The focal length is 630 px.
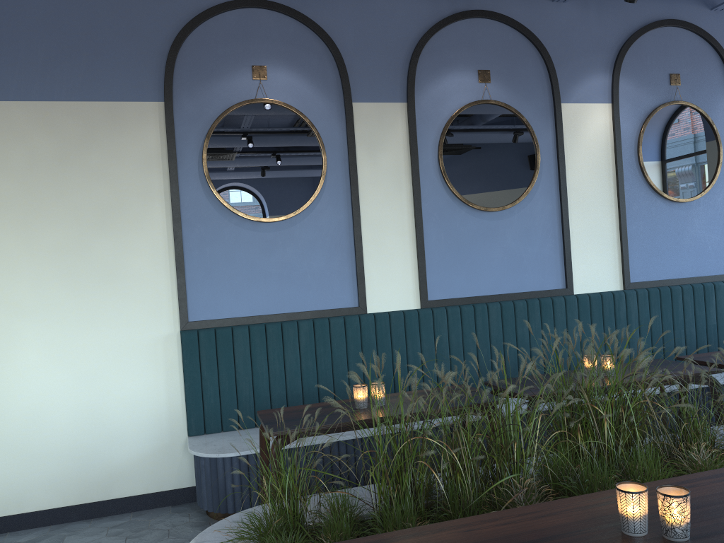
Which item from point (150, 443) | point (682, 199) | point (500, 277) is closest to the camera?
point (150, 443)

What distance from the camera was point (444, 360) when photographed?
4.63 m

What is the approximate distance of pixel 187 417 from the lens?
413cm

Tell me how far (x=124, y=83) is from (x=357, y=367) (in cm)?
247

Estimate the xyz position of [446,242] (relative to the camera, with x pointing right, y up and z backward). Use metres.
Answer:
(0.64, 0.22, -4.72)

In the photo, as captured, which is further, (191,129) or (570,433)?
(191,129)

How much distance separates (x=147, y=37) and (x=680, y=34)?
4.31 metres

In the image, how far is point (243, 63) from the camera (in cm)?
432

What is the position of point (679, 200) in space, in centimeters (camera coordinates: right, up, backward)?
(267, 60, -527)

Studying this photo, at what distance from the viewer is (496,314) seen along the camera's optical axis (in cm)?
474

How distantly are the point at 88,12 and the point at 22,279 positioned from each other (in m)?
1.77

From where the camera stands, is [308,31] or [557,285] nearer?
[308,31]

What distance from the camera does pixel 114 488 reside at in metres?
4.07

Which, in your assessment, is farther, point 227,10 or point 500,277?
point 500,277

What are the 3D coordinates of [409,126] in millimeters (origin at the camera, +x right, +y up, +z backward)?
(347, 1073, -4631)

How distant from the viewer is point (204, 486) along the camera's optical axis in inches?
150

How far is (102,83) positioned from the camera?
4.07 m

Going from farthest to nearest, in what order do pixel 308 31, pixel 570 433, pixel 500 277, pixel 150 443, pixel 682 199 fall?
pixel 682 199, pixel 500 277, pixel 308 31, pixel 150 443, pixel 570 433

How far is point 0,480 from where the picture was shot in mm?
3895

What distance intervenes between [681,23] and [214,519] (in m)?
5.31

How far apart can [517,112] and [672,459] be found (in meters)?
2.93

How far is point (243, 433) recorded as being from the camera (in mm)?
4142

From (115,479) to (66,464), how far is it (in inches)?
12.4
